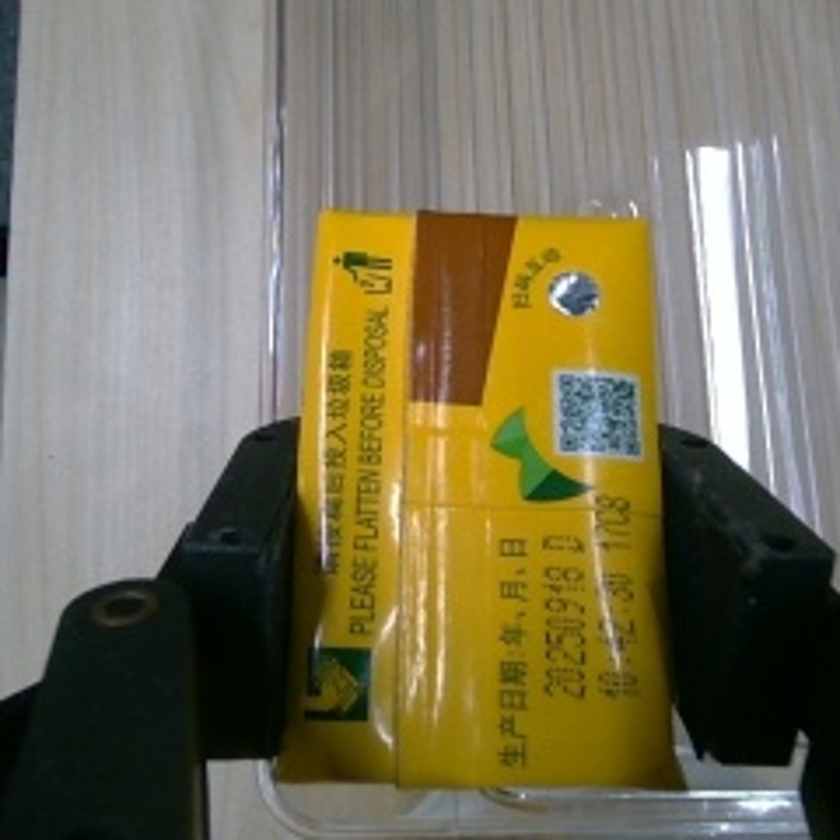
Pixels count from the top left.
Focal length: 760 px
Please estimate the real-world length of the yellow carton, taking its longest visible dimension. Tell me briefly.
0.056 metres end to end.
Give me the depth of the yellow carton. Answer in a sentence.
That's 0.067 metres.
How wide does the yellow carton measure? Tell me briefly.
About 0.035 metres.
